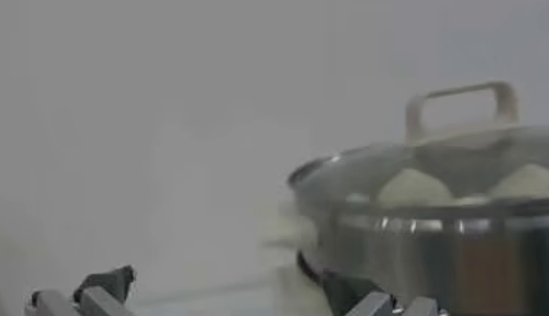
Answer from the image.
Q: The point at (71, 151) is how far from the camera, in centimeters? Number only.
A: 70.7
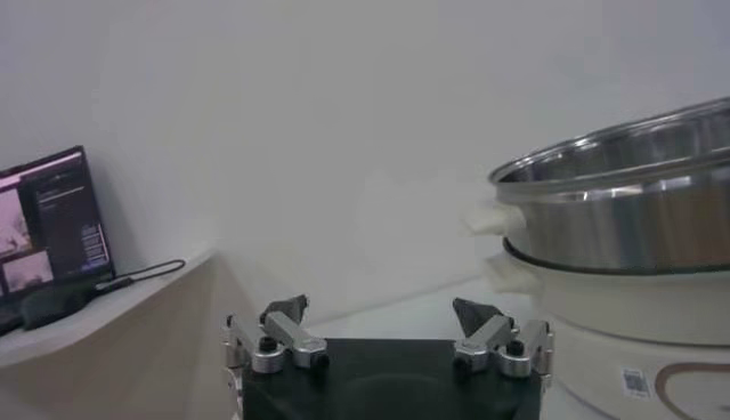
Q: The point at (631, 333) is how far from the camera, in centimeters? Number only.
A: 27.3
